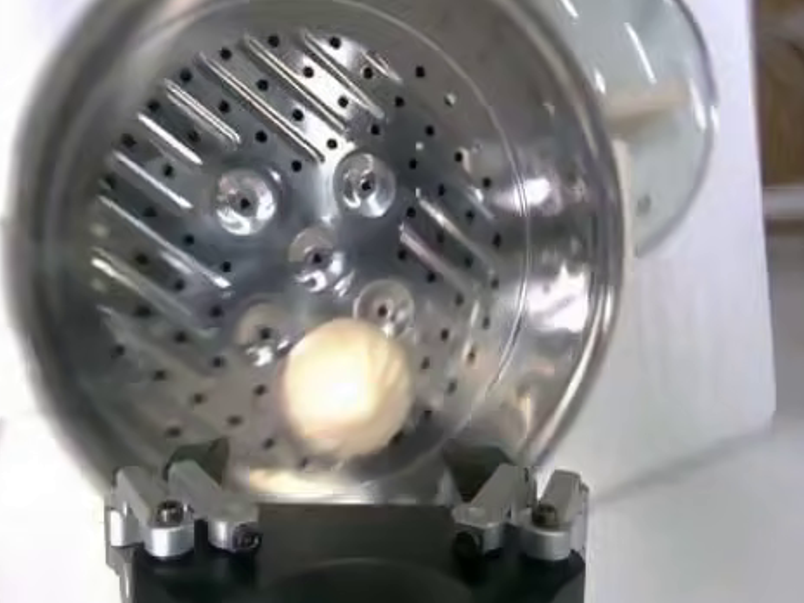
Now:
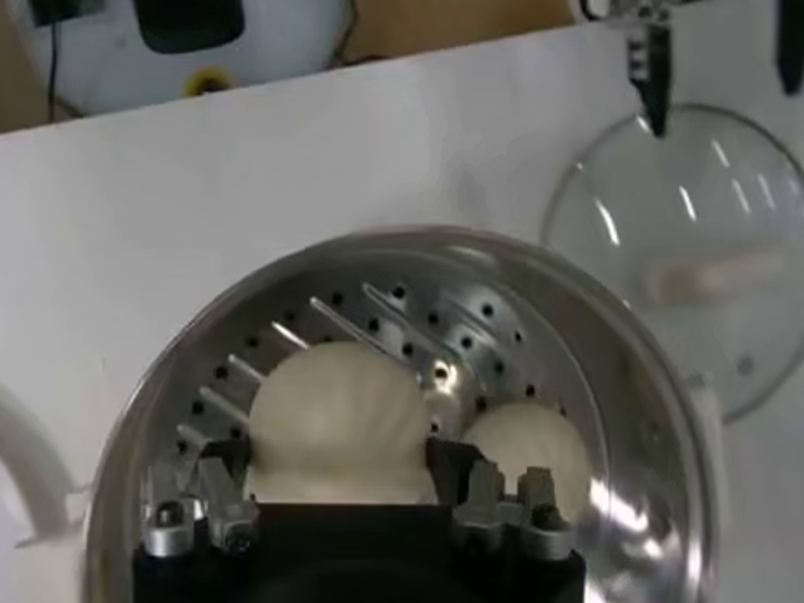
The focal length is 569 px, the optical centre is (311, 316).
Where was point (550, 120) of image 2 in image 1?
out of view
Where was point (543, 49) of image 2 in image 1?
out of view
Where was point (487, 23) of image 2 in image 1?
out of view
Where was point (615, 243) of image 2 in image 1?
hidden
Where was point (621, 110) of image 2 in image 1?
out of view
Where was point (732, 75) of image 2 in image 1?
out of view
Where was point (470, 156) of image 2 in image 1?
out of view
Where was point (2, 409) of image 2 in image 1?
out of view
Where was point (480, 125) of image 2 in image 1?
out of view
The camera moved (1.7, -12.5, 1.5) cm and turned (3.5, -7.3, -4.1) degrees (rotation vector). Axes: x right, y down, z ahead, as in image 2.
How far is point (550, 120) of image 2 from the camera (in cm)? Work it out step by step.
Match in image 1: out of view, so can't triangulate
Depth ~ 48.6 cm
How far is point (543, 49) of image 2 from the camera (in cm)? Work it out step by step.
Match in image 1: out of view, so can't triangulate
Depth ~ 48.4 cm
